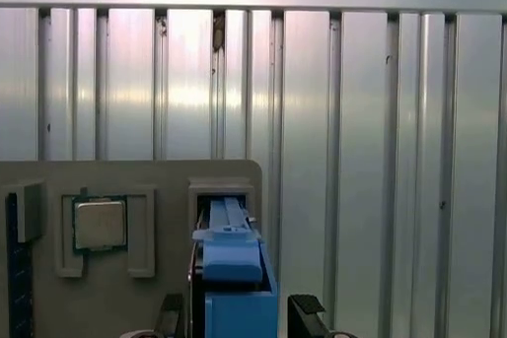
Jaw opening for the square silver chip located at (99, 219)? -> Roughly 1.2 inches
